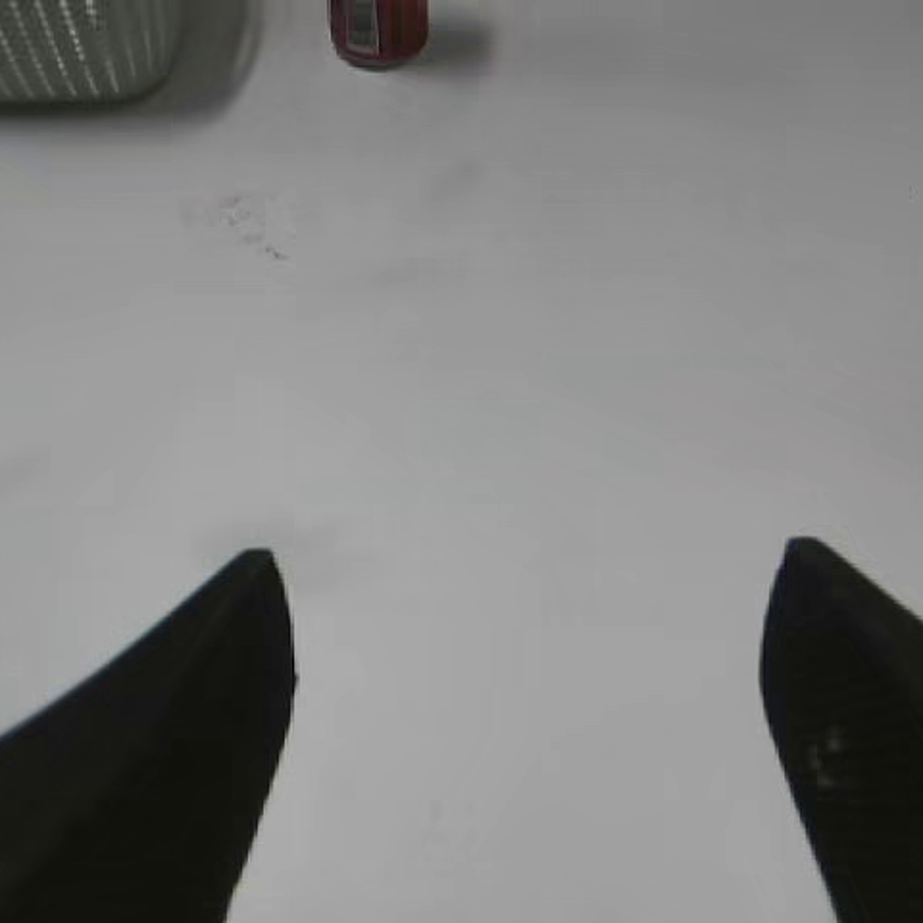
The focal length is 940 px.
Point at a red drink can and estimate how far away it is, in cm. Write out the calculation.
Position in the image: (377, 29)
Edge pixels: (331, 35), (427, 35)
Size in the image = 427 - 331 = 96 px
True size ≈ 5.2 cm
Depth = focal length * true size / size in the image = 940 * 5.2 / 96 = 50.9 cm
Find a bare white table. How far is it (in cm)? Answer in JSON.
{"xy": [656, 327], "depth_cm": 43.3}
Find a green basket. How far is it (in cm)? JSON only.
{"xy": [47, 47], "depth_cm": 45.2}
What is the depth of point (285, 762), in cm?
31.0
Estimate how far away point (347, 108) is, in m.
0.507
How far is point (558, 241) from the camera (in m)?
0.461
